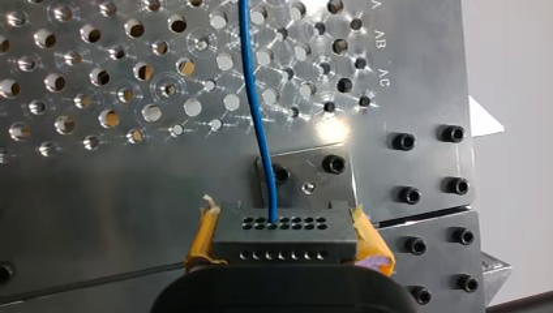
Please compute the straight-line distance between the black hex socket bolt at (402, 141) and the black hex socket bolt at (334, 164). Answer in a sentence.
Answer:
It's about 4.0 cm.
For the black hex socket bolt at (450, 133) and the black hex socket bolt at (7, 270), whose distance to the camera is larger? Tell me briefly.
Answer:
The black hex socket bolt at (450, 133), by depth.
